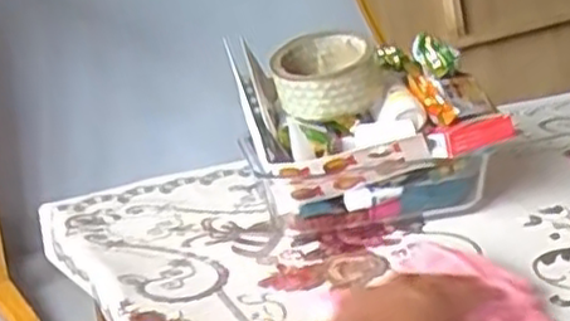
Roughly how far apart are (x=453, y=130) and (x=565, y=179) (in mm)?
194

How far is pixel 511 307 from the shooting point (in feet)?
1.768

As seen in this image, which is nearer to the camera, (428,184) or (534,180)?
(428,184)

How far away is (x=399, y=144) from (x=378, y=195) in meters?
0.060

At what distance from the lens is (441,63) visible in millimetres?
719

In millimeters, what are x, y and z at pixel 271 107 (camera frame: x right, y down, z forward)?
(-12, -47, 744)

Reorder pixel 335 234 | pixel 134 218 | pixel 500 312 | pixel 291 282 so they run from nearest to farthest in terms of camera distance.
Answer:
pixel 500 312
pixel 291 282
pixel 335 234
pixel 134 218

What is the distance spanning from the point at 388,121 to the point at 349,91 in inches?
1.73

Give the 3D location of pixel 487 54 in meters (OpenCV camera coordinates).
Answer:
(0.521, -0.273, 2.127)

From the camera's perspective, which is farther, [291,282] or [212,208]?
[212,208]

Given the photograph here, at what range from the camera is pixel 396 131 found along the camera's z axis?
68.4 centimetres

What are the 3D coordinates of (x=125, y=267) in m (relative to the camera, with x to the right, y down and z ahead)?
(-0.128, 0.086, 0.684)

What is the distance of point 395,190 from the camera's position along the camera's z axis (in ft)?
2.341

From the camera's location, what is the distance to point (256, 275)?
663 millimetres

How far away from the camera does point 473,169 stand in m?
0.727

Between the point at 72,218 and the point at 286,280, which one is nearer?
the point at 286,280

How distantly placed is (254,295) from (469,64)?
1.585 m

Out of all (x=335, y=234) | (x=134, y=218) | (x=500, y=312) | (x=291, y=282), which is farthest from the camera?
(x=134, y=218)

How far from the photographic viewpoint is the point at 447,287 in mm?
523

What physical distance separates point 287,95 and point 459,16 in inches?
65.57

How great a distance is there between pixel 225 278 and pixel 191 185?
0.213 meters

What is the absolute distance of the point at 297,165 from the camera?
2.227 feet

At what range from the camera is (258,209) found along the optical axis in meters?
0.790
